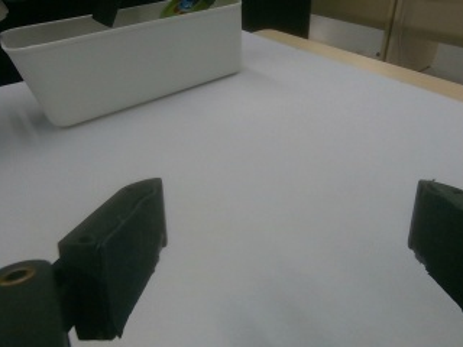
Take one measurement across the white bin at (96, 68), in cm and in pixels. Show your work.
True size ≈ 26.2 cm
Edges: (25, 79), (241, 40)
Size in pixels = √((241 − 25)² + (79 − 40)²) = 219 px
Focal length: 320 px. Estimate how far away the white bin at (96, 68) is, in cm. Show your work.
Distance from the camera = focal length × true size ÷ size in pixels = 320 × 26.2 ÷ 219 = 38.3 cm
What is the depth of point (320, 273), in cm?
20.9
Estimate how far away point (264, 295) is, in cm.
19.9
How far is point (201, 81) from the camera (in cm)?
43.7
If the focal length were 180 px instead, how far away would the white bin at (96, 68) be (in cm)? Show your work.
Distance from the camera = focal length × true size ÷ size in pixels = 180 × 26.2 ÷ 219 = 21.5 cm
